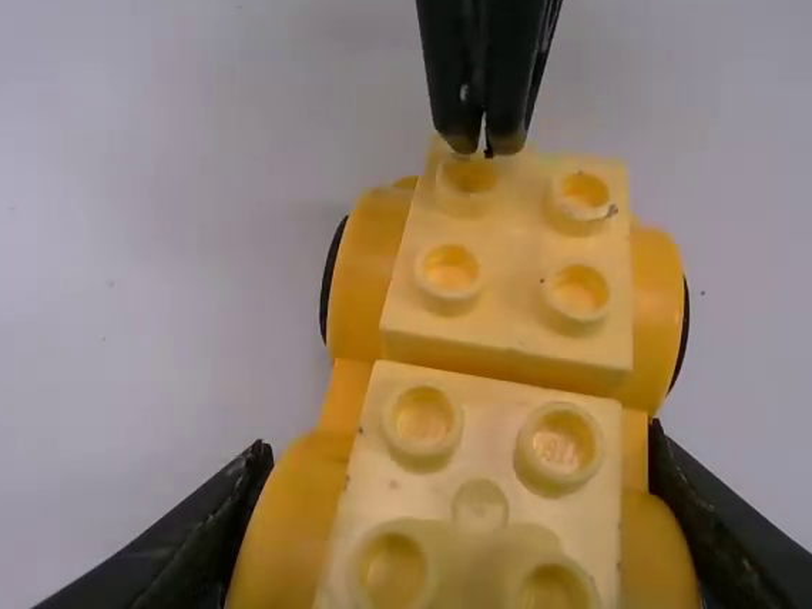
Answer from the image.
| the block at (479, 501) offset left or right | 0.004 m right |
